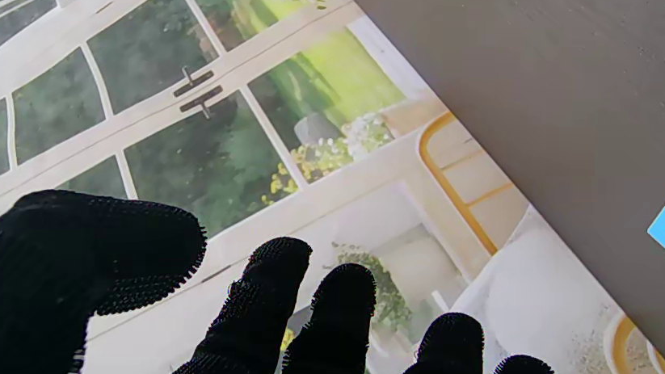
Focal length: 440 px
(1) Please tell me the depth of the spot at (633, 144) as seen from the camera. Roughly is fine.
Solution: 320mm.
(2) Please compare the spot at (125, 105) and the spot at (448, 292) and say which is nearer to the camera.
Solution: The spot at (448, 292).
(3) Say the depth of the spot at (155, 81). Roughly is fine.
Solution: 674mm.
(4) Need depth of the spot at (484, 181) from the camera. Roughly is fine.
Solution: 548mm.
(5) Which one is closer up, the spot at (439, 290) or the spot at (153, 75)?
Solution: The spot at (439, 290).
